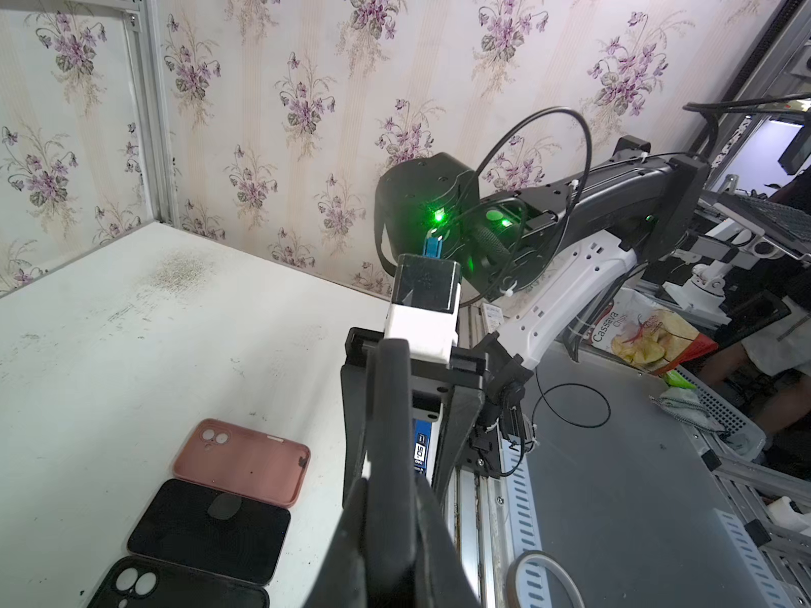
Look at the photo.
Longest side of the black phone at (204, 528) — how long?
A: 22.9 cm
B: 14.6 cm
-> B
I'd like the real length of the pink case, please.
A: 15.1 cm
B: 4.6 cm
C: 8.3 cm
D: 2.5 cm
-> A
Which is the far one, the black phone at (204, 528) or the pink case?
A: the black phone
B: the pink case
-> B
